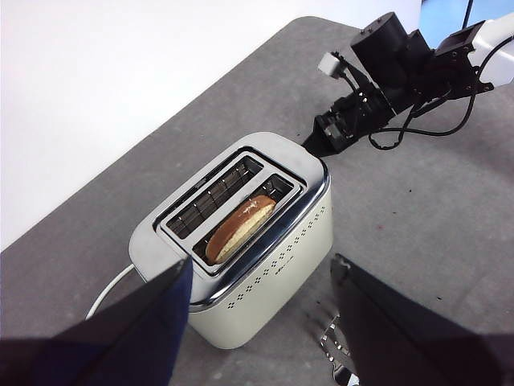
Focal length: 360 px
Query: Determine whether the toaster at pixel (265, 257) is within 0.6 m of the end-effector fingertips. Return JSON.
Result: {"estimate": true}
